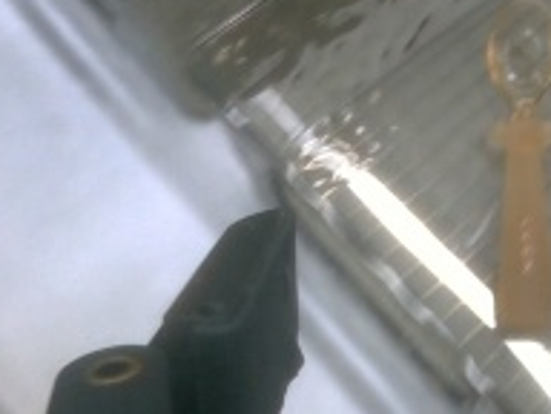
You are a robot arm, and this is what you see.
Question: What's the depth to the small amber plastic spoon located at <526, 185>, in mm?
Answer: 216 millimeters

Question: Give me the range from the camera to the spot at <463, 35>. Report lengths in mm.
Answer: 252 millimeters

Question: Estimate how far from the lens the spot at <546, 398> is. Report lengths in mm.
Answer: 195 millimeters

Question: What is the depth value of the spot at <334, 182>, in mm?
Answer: 238 millimeters

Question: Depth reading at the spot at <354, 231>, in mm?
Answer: 229 millimeters

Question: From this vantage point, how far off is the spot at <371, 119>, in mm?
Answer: 245 millimeters

